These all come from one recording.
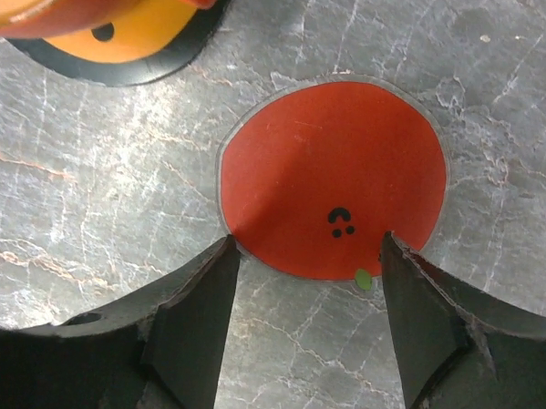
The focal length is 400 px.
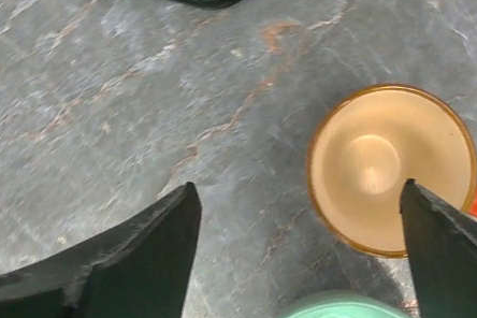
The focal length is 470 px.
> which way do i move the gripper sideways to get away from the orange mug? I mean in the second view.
left
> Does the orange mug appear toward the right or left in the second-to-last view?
left
